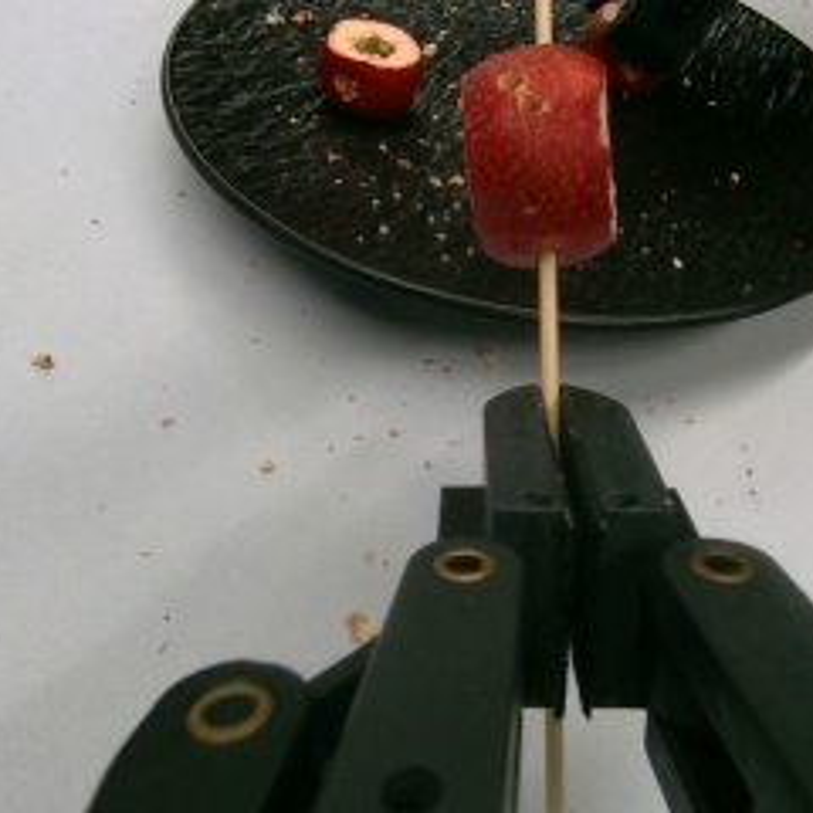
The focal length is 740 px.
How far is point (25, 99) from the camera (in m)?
0.216
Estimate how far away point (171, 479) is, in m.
0.145
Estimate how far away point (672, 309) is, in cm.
16.0
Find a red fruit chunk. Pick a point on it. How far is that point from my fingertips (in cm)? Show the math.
Where the fingertips would meet: at (537, 455), depth ≈ 11.4 cm
Red fruit chunk: at (530, 93), depth ≈ 9.5 cm
Forward = object depth − fingertip depth = 9.5 − 11.4 = -1.9 cm
Right of the fingertips ≈ -0.2 cm
Down from the fingertips ≈ -4.8 cm
Straight-line distance = √(forward² + right² + down²) = √((-1.9)² + (-0.2)² + (-4.8)²) = 5.2 cm
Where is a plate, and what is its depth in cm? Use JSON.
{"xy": [750, 160], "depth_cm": 22.1}
